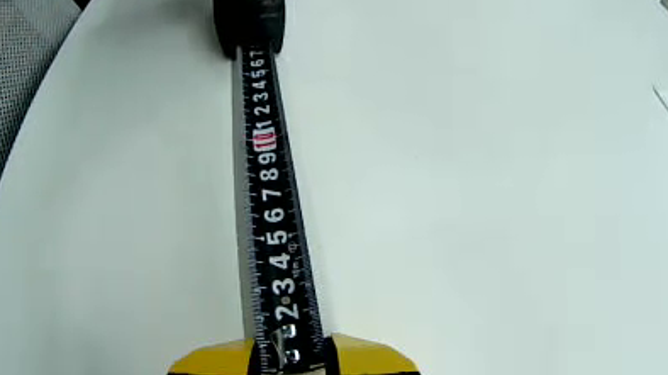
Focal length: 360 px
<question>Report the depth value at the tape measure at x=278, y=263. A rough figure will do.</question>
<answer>13 cm</answer>
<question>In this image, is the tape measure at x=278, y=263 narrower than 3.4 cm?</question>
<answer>yes</answer>
